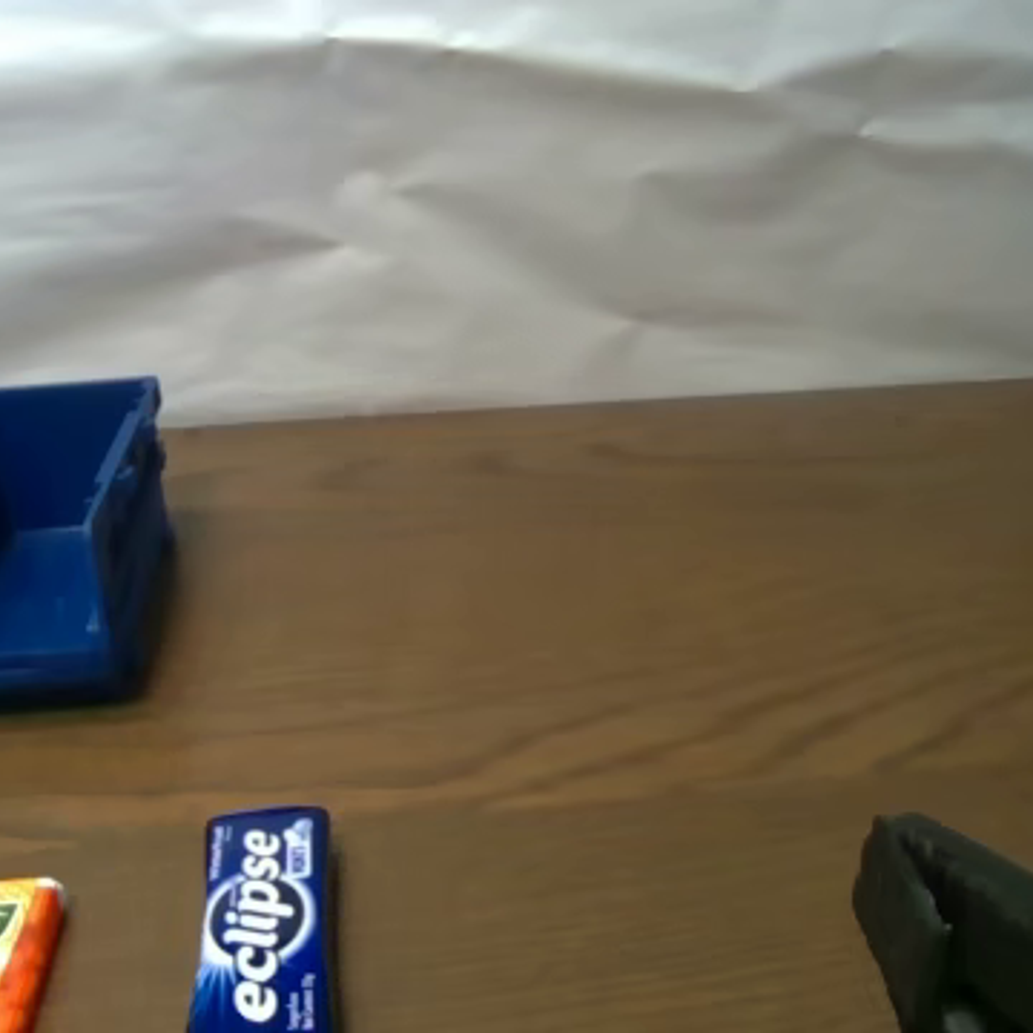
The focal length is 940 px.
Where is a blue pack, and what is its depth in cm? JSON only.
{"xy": [268, 931], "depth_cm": 25.7}
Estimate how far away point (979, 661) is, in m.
0.387
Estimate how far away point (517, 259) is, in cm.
57.6
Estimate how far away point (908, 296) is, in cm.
61.1
